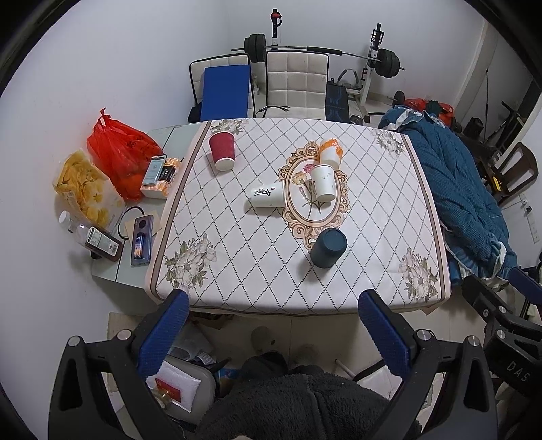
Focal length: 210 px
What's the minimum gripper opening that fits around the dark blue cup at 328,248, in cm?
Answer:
I'd estimate 6.5 centimeters.
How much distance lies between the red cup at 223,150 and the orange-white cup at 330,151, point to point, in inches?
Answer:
My estimate is 12.8 inches.
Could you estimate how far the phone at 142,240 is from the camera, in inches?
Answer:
It's about 20.9 inches away.
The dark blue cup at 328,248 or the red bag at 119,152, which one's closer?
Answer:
Looks like the dark blue cup.
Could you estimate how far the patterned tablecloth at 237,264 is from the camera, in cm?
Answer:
Around 50.8 centimeters.
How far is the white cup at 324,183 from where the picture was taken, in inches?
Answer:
Estimated at 21.0 inches.
